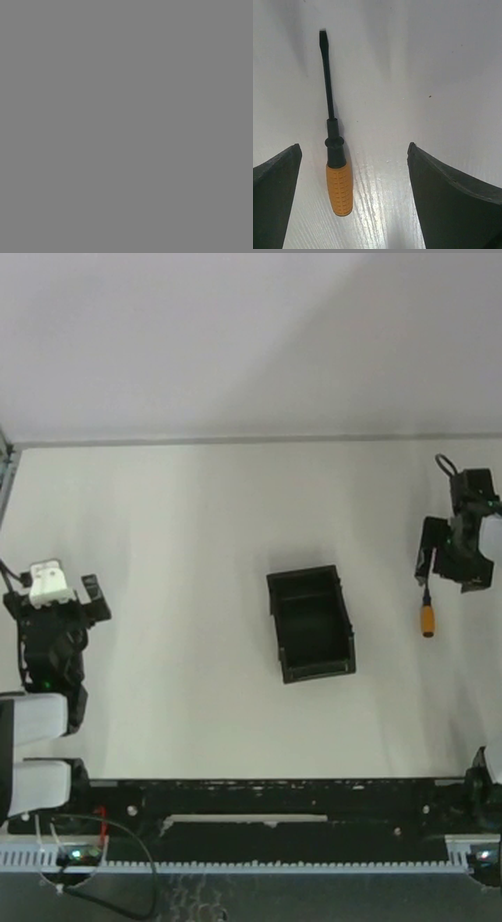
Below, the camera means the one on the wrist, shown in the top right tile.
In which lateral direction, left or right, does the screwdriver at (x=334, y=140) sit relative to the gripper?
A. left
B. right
A
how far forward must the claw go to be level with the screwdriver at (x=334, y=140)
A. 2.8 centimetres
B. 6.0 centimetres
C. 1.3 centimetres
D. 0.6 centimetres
A
